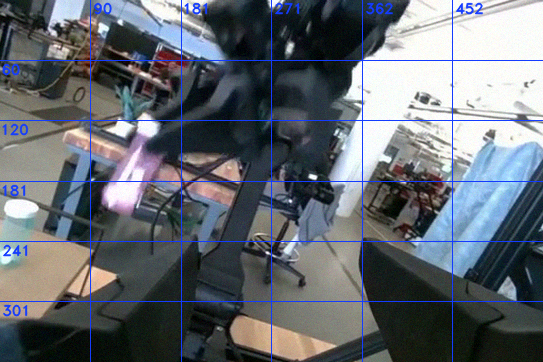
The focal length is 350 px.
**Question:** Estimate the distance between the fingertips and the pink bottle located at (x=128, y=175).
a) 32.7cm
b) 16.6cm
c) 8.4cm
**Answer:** b

